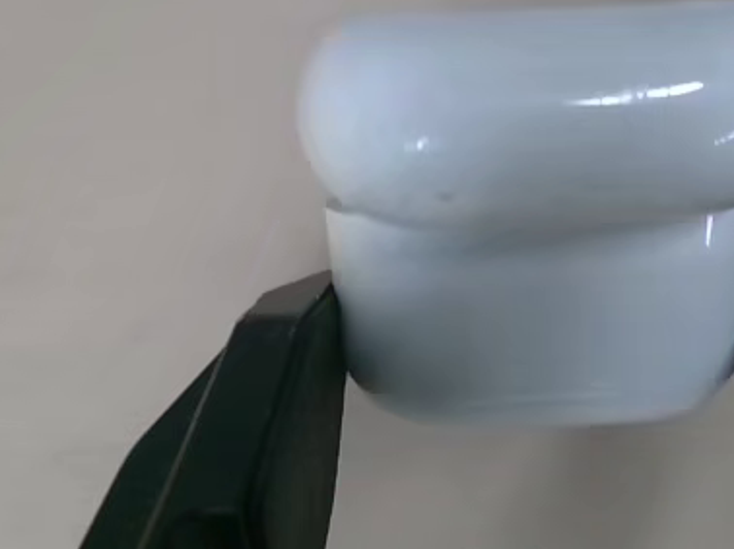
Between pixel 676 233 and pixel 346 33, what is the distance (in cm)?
3.8

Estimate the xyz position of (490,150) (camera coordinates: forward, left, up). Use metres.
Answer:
(0.067, -0.011, 0.011)

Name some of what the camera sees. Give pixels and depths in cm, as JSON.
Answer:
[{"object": "white case", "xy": [554, 206], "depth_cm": 6.9}]

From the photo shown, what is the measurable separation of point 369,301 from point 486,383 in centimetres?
1.6

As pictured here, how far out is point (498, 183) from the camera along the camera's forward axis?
2.67 inches

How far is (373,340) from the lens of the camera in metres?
0.086

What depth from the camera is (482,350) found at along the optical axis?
0.082 metres

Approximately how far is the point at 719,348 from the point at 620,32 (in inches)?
1.45

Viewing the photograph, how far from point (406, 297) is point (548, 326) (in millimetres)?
15

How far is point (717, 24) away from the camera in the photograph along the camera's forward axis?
6.8 centimetres

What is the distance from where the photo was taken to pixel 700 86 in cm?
6.5

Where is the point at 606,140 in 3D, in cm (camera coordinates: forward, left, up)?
(6.5, -2.1, 1.2)

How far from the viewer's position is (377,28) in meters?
0.073

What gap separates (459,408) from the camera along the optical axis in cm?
8.6

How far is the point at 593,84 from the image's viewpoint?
66 millimetres
